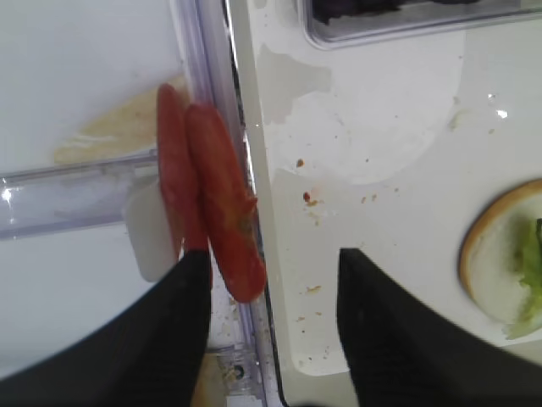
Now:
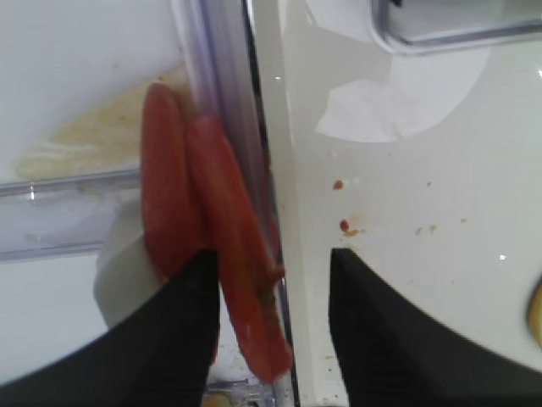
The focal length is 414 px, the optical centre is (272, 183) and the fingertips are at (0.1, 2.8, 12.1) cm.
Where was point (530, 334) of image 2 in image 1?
[463, 287]
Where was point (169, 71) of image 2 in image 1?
[172, 78]
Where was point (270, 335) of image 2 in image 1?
[251, 254]
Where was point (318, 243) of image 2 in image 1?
[287, 211]
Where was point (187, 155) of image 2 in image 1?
[187, 133]
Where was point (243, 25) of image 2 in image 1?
[227, 39]
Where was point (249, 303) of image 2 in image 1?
[232, 237]
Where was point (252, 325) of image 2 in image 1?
[234, 255]
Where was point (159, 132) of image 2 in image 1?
[170, 112]
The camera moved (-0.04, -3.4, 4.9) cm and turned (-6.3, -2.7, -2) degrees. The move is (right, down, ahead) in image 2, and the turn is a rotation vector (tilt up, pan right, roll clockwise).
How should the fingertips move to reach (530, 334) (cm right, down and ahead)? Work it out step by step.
In image 1: (463, 287)
Lens distortion: small
Corrected for the turn = (463, 287) rotated by (6.3, 2.7, 2) degrees = (480, 248)
Disparity in y = 248 - 334 = -86 px
Pixels from centre = 248 - 183 = 65 px
Depth = (focal length × move down - pixels from centre × move ahead) / disparity = (414 × (-3.4) - 65 × 4.9) / (-86) = (-1407.6 - 318.5) / (-86) = -1726.1 / (-86) = 20.1 cm
Right of the camera ≈ 12.4 cm
Down from the camera ≈ 7.2 cm
Offset = (right, down, depth) - fingertips = (12.4, 7.2, 20.1) - (0.1, 2.8, 12.1) = (12.3, 4.4, 8.0) cm
Between the fingers? no
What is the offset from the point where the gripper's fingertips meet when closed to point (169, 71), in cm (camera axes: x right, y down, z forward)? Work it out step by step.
In image 1: (172, 78)
Lens distortion: small
Corrected for the turn = (172, 78) rotated by (6.3, 2.7, 2) degrees = (194, 26)
Disparity in y = 26 - 71 = -45 px
Pixels from centre = 26 - 183 = -157 px
Depth = (focal length × move down - pixels from centre × move ahead) / disparity = (414 × (-3.4) - (-157) × 4.9) / (-45) = (-1407.6 - (-769.3)) / (-45) = -638.3 / (-45) = 14.2 cm
Right of the camera = (x - centre x) × depth / focal length = (169 - 272) × 14.2 / 414 = -3.5 cm
Down from the camera = (y - centre y) × depth / focal length = (71 - 183) × 14.2 / 414 = -3.8 cm
Offset = (right, down, depth) - fingertips = (-3.5, -3.8, 14.2) - (0.1, 2.8, 12.1) = (-3.6, -6.6, 2.1) cm
Between the fingers? no
